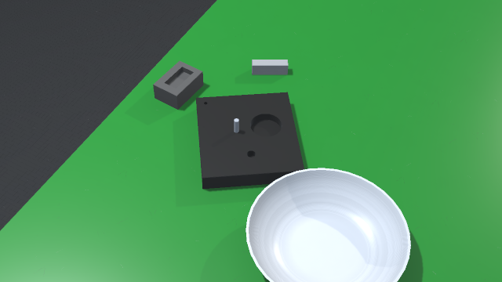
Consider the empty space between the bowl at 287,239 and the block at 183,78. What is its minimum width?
21 cm

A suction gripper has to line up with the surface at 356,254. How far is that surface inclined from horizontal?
0 deg

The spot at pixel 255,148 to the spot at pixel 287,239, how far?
13 cm

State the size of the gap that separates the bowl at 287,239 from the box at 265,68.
22 cm

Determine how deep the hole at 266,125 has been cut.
1 cm

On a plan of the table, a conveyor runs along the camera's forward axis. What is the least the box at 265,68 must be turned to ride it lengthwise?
87 deg

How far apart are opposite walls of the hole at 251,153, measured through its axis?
1 cm

